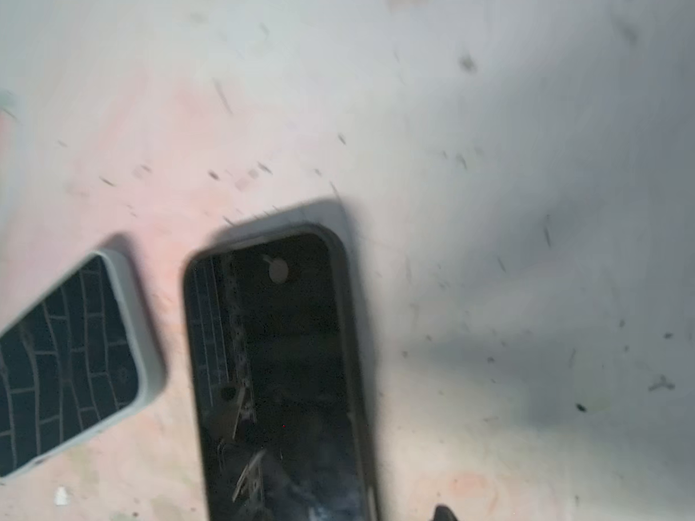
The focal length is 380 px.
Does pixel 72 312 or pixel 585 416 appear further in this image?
pixel 72 312

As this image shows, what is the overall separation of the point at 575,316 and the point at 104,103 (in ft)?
0.757

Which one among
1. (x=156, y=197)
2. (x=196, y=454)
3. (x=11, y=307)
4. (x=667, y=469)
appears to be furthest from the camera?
(x=11, y=307)

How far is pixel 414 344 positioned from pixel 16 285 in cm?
24.5

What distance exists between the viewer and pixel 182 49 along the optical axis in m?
0.187

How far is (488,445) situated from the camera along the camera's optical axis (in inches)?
4.69

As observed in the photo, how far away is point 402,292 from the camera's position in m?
0.135

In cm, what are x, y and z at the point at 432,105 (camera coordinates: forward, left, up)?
(13.7, -2.9, 4.8)

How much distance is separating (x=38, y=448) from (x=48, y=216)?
0.120m

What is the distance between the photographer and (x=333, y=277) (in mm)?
132

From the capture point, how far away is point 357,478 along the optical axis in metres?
0.123

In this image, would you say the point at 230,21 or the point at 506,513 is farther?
the point at 230,21

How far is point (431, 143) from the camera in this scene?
0.136 meters

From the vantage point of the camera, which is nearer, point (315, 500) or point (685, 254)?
point (685, 254)

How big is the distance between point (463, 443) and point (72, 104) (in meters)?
0.249

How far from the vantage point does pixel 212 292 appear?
157 mm

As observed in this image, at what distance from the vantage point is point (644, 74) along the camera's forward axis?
0.372 ft

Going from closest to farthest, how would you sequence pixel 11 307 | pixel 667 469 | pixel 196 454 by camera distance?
pixel 667 469 → pixel 196 454 → pixel 11 307

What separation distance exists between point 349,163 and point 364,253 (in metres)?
0.032

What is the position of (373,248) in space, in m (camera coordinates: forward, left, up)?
(0.141, -0.010, 0.003)

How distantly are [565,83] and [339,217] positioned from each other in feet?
0.262

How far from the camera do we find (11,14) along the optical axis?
0.246m

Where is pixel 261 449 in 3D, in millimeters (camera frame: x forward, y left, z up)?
(141, 33, -68)
